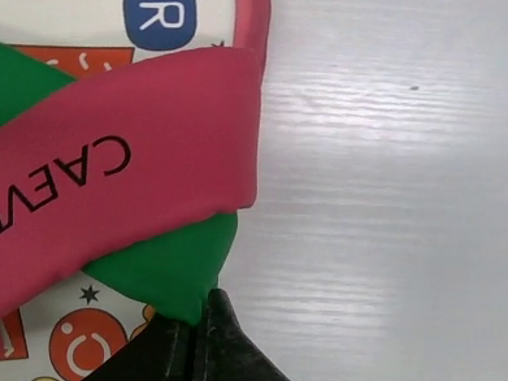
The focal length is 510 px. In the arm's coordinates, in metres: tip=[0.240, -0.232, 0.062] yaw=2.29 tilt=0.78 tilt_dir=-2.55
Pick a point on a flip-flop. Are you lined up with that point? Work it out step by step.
Flip-flop: at (83, 0)
Where the gripper would land if lowered vertically: (188, 268)
Offset right in the image ≈ -0.031 m
Offset up in the image ≈ 0.086 m
Image right, in the arm's axes = (cos(yaw), sin(yaw)) = (cos(2.29), sin(2.29)) = (-0.659, 0.752)
Image up, in the arm's axes = (-sin(yaw), cos(yaw)) = (-0.752, -0.659)
Move = offset right · image right + offset up · image up = -0.031 · (-0.659, 0.752) + 0.086 · (-0.752, -0.659) = (-0.044, -0.080) m
Goal = tip + move = (0.240, -0.232) + (-0.044, -0.080) = (0.196, -0.312) m
Length of the move = √((-0.044)² + (-0.080)²) = 0.091 m
Lined up (within 0.02 m)? 0.091 ≥ 0.02, so no
